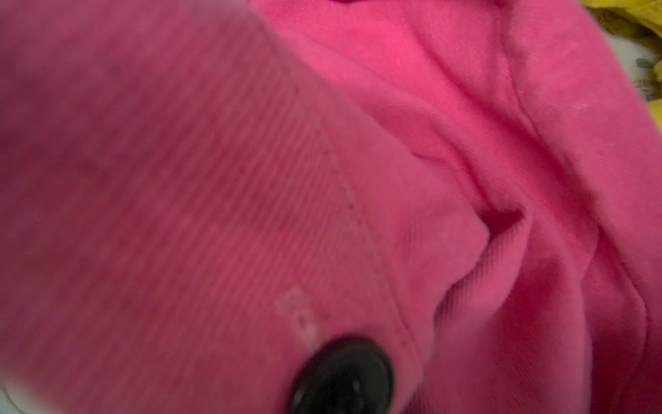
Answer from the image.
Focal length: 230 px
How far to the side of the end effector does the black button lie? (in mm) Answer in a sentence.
My estimate is 4 millimeters right.
